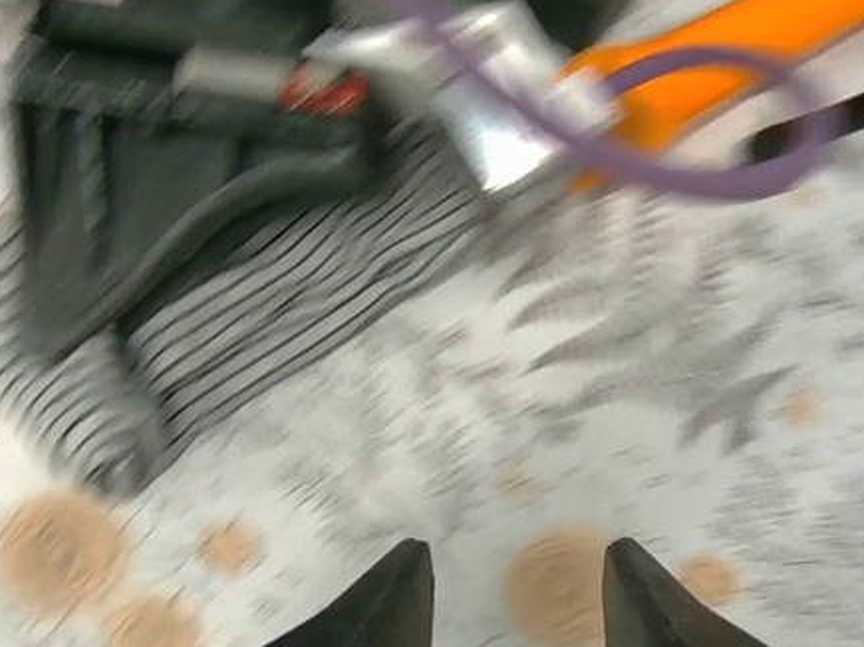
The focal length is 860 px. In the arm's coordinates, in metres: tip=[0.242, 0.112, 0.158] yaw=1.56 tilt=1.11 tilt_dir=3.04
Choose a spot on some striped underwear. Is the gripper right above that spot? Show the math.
Striped underwear: pixel (247, 342)
Going straight down, the gripper lands at: (439, 604)
Gap right in the image ≈ -0.071 m
Gap up in the image ≈ 0.091 m
Image right, in the arm's axes = (cos(yaw), sin(yaw)) = (cos(1.56), sin(1.56)) = (0.011, 1.000)
Image up, in the arm's axes = (-sin(yaw), cos(yaw)) = (-1.000, 0.011)
Move = gap right × image right + gap up × image up = -0.071 × (0.011, 1.000) + 0.091 × (-1.000, 0.011) = (-0.092, -0.070) m
New position = tip + move = (0.242, 0.112) + (-0.092, -0.070) = (0.150, 0.042) m
Distance to move = √((-0.092)² + (-0.070)²) = 0.116 m
Lined up (within 0.02 m)? 0.116 ≥ 0.02, so no
